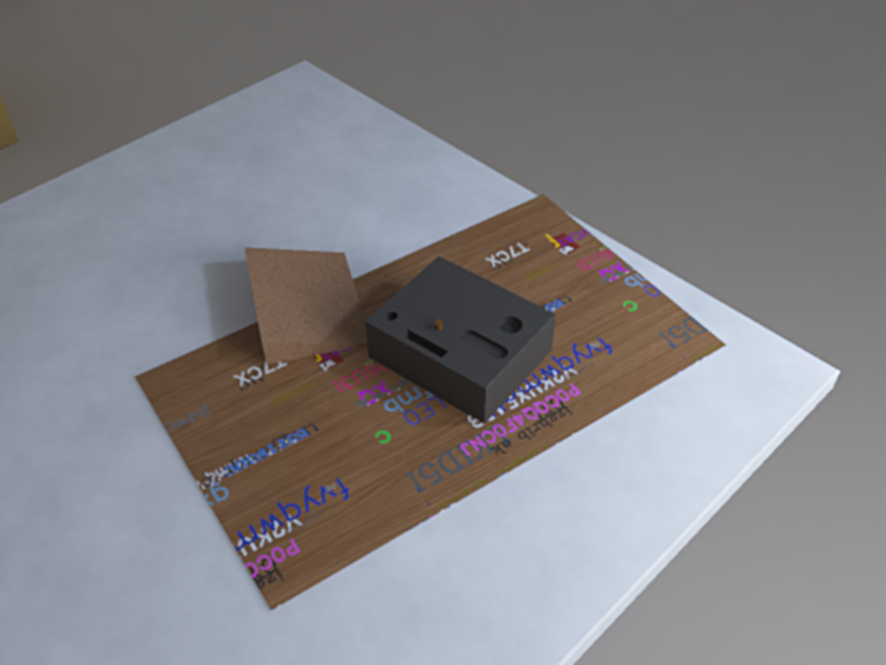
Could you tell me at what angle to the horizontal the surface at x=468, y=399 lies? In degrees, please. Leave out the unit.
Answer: 90
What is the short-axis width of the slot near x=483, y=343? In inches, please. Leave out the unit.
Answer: 0.6
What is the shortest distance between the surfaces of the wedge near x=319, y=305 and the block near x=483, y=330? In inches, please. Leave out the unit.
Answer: 0.4
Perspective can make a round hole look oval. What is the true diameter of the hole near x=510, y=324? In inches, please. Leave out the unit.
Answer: 0.9
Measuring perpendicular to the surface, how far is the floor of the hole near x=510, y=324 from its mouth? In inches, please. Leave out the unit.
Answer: 0.3
